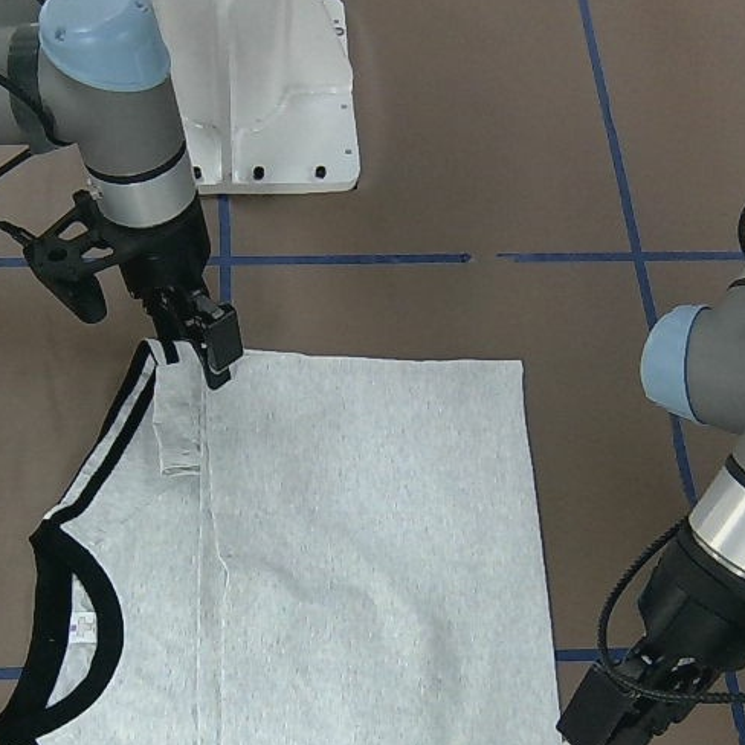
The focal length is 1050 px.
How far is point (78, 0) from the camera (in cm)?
66.7
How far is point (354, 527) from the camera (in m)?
0.880
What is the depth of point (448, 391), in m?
0.937
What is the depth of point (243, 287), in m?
0.989
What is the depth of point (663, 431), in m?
0.939
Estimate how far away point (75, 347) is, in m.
0.958
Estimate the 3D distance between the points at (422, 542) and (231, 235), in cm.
36.3
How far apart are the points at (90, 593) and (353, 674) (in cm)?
22.1
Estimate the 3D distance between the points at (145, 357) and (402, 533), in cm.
27.5
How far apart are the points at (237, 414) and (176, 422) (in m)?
0.053
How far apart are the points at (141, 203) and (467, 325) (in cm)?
35.4
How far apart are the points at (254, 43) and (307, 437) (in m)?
0.370
